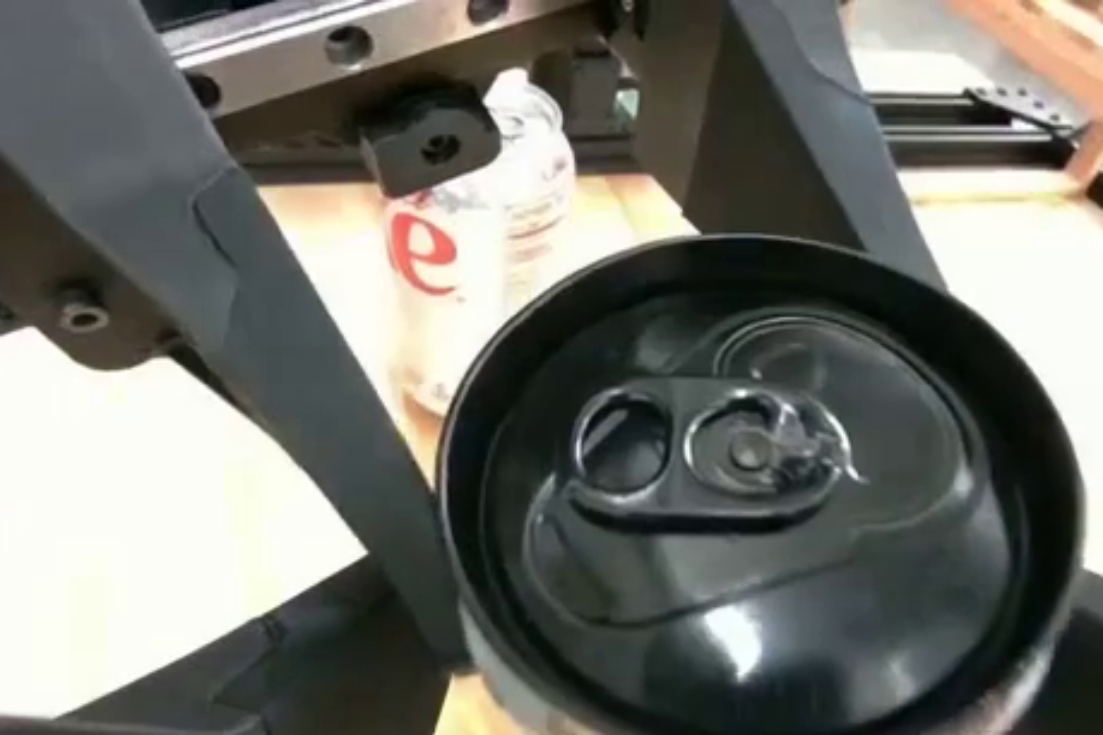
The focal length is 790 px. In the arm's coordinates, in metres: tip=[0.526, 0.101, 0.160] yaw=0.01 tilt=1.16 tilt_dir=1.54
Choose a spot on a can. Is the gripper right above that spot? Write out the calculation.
Can: pixel (755, 491)
Spot straight below the gripper: (717, 558)
Offset right in the image ~ -0.004 m
Offset up in the image ~ -0.019 m, after correcting for the viewing angle (in raw pixels, the point is above the landing spot)
Image right, in the arm's axes = (cos(yaw), sin(yaw)) = (cos(0.01), sin(0.01)) = (1.000, 0.010)
Image up, in the arm's axes = (-sin(yaw), cos(yaw)) = (-0.010, 1.000)
Move = offset right * image right + offset up * image up = -0.004 * (1.000, 0.010) + (-0.019) * (-0.010, 1.000) = (-0.004, -0.019) m
New position = tip + move = (0.526, 0.101) + (-0.004, -0.019) = (0.522, 0.082) m
Distance to move = sqrt((-0.004)**2 + (-0.019)**2) = 0.019 m
Lined up (within 0.02 m)? 0.019 < 0.02, so yes
